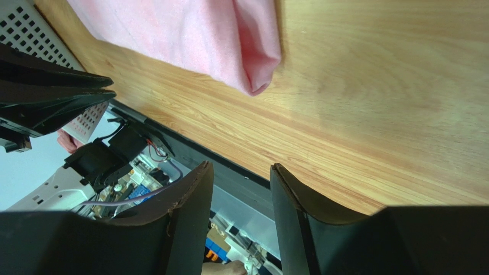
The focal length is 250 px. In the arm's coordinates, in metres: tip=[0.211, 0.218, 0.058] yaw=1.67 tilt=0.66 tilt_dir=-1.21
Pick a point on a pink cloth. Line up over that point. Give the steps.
Pink cloth: at (212, 36)
Where the gripper would land: (282, 113)
Offset right in the image ≈ -0.032 m
Offset up in the image ≈ 0.062 m
Image right, in the arm's axes = (cos(yaw), sin(yaw)) = (cos(1.67), sin(1.67)) = (-0.099, 0.995)
Image up, in the arm's axes = (-sin(yaw), cos(yaw)) = (-0.995, -0.099)
Move = offset right · image right + offset up · image up = -0.032 · (-0.099, 0.995) + 0.062 · (-0.995, -0.099) = (-0.059, -0.038) m
Goal = tip + move = (0.211, 0.218) + (-0.059, -0.038) = (0.152, 0.180) m
Distance to move = √((-0.059)² + (-0.038)²) = 0.070 m
Lined up before moving (within 0.02 m)? 0.070 ≥ 0.02, so no
